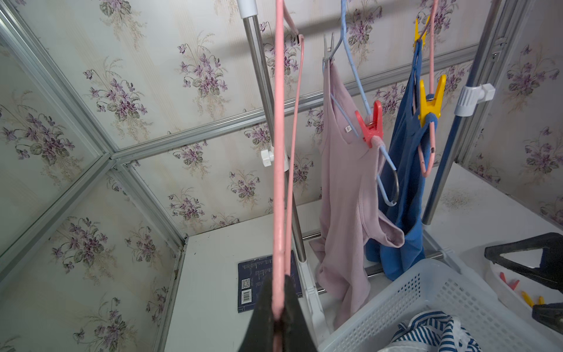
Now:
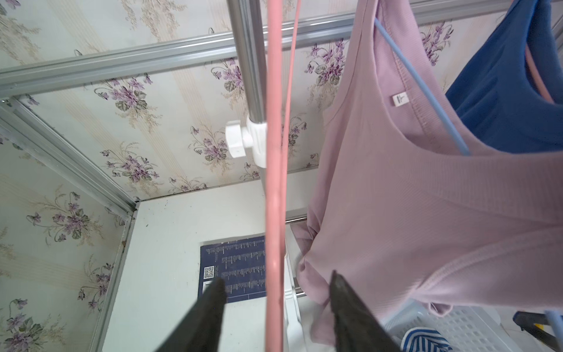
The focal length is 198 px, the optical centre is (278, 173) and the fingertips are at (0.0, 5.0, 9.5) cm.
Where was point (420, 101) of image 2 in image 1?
[356, 127]
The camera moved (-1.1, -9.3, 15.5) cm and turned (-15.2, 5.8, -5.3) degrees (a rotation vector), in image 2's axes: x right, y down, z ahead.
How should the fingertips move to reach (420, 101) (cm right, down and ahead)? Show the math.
Match in image 1: (356, 127)
Lens distortion: small
With the camera's turn undone = (356, 127) rotated by (15.2, -5.8, 5.3) degrees = (347, 77)
Shift in x = 347 − 420 = -73 px
Pixels from centre = 347 − 278 = 69 px
Depth = (focal length × move right − pixels from centre × move ahead) / shift = (198 × (-1.1) − 69 × 15.5) / (-73) = (-217.8 − 1069.5) / (-73) = -1287.3 / (-73) = 17.6 cm
Right of the camera ≈ 12.7 cm
Down from the camera ≈ -6.1 cm
From the fingertips = (right, down, depth) − fingertips = (12.7, -6.1, 17.6) − (0.0, 5.0, 9.5) = (12.7, -11.1, 8.1) cm
Would the fingertips close on that exact spot? no
